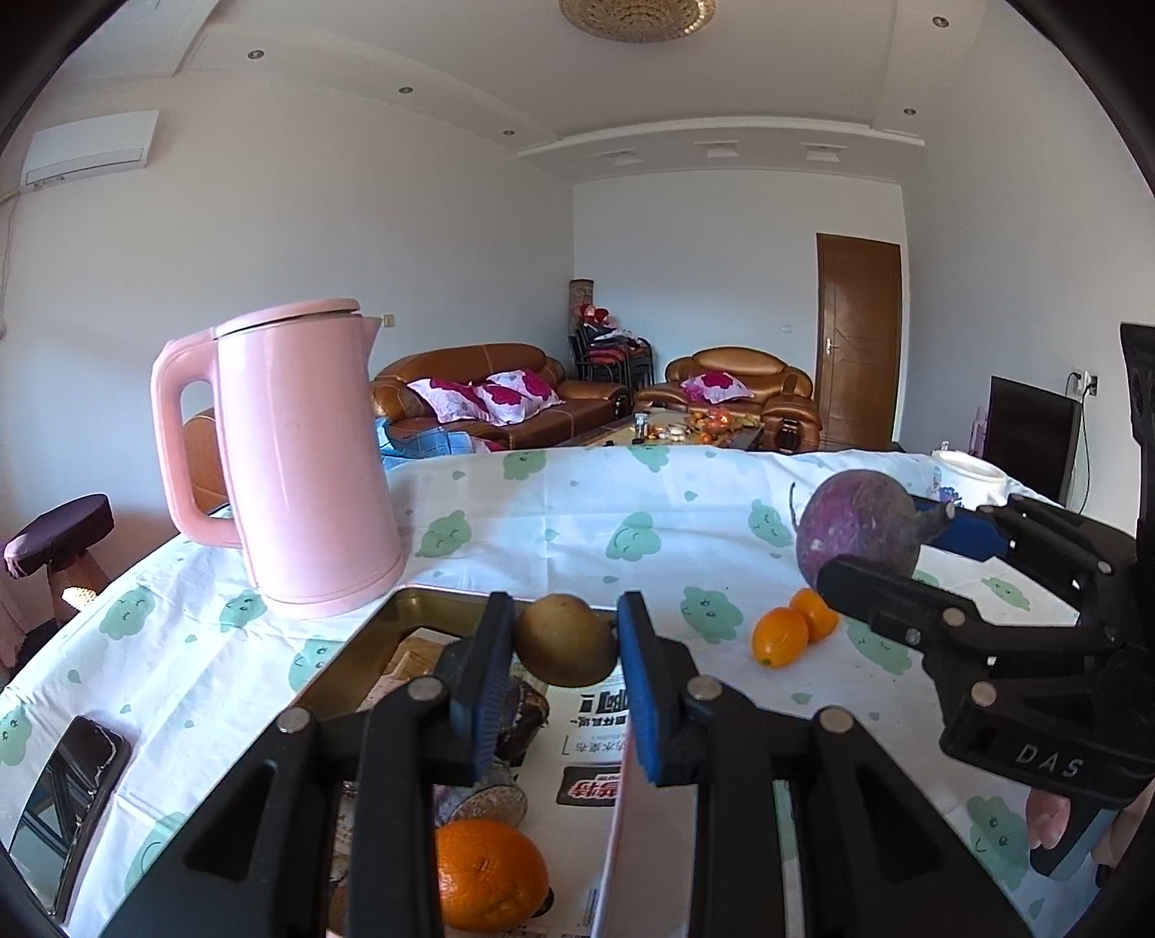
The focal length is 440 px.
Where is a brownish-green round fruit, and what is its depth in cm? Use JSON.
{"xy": [563, 643], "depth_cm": 10.7}
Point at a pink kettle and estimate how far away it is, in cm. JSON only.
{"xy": [315, 529], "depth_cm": 28.4}
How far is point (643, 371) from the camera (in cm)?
418.8
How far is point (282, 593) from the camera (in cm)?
28.5
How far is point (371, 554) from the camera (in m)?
0.318
